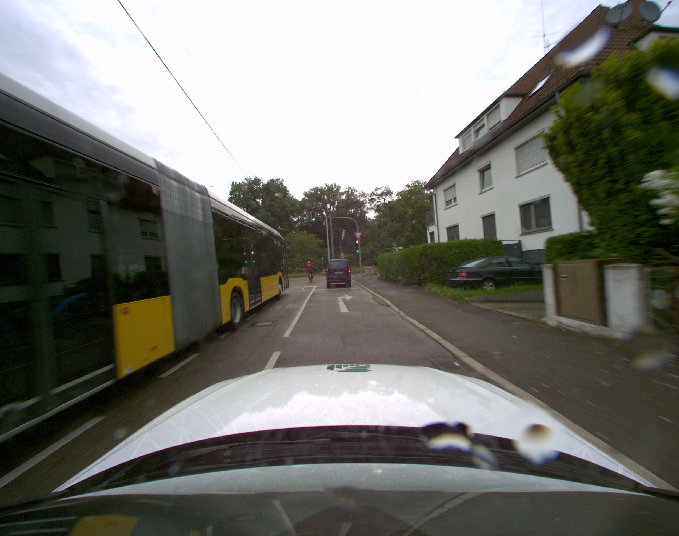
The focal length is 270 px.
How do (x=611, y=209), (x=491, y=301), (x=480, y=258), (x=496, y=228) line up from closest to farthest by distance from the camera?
(x=611, y=209) < (x=491, y=301) < (x=480, y=258) < (x=496, y=228)

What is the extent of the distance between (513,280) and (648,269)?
18.9ft

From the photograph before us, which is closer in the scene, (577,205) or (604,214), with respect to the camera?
(604,214)

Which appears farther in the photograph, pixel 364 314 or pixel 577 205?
pixel 364 314

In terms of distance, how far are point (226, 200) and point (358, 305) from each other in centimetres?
548

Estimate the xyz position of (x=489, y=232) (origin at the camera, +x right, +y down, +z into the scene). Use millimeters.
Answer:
(8729, -2059, 15341)

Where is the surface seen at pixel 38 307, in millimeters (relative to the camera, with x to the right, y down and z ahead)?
(-2633, 340, 2413)

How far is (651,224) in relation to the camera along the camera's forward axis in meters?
4.29

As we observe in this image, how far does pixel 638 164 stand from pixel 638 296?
2.10 meters

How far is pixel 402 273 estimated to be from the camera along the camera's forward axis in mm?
15116

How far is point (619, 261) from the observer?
14.6ft

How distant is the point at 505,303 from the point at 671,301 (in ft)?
16.4

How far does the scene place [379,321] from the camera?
22.9ft

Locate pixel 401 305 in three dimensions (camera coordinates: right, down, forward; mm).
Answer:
(2108, 1252, 9098)

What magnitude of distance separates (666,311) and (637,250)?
109 centimetres

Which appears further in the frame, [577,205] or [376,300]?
[376,300]

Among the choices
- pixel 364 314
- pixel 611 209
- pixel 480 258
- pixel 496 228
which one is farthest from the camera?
pixel 496 228

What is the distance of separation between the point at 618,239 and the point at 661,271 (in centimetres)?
128

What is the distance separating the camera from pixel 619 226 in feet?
15.1

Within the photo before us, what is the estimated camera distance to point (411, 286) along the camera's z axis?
14.4m

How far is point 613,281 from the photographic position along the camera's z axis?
4.12m

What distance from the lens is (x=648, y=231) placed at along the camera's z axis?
14.1 feet

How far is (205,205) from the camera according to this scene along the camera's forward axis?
5519 mm
